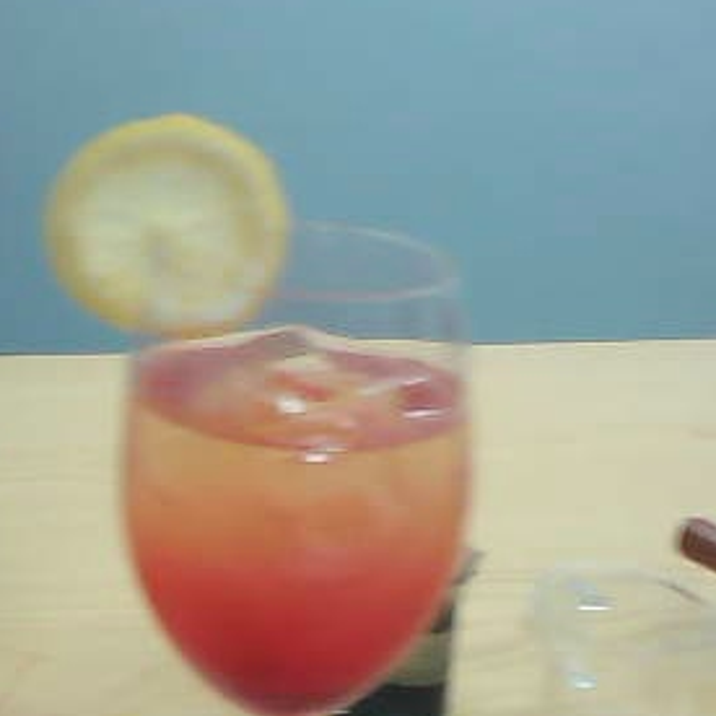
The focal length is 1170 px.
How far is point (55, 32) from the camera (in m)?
0.856
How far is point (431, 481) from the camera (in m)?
0.237
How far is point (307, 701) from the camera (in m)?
0.253
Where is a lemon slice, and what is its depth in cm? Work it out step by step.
Pixel: (164, 208)
Edge pixels: (45, 224), (286, 224)
Span in the image = 286 − 45 = 241 px
Actual span ≈ 5.0 cm
Distance from the camera = focal length × actual span / span in the image = 1170 × 5.0 / 241 = 24.3 cm
